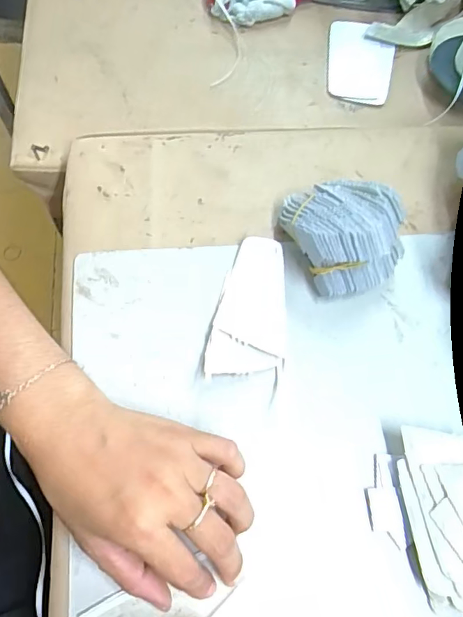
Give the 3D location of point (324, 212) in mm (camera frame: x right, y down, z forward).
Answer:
(66, -68, 341)

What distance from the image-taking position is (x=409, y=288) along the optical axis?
366 mm

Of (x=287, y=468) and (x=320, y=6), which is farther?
(x=320, y=6)

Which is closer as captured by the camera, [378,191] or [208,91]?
[378,191]

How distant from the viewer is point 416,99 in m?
0.475

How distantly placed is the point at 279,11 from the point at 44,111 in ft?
0.867

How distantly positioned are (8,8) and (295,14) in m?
0.529

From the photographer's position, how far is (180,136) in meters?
0.410

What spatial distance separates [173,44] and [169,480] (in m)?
0.426

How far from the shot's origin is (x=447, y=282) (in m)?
0.370

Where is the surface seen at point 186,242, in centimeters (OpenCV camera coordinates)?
(-3.5, -5.1, 37.0)

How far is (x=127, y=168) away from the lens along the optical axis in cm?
39.0

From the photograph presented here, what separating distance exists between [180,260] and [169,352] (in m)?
0.073

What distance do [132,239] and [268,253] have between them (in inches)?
4.12

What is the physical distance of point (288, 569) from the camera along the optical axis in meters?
0.292

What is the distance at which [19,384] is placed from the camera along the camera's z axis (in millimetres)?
268

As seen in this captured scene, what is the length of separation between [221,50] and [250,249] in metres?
0.250

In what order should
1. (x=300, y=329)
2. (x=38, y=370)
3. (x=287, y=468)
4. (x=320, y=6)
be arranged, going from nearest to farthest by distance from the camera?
(x=38, y=370) < (x=287, y=468) < (x=300, y=329) < (x=320, y=6)

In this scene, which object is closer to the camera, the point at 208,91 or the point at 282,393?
the point at 282,393

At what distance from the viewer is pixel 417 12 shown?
510mm

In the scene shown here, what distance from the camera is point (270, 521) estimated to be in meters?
0.302

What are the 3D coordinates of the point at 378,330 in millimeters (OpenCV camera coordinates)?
(109, 16, 354)

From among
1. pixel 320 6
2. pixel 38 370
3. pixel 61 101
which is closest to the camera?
pixel 38 370
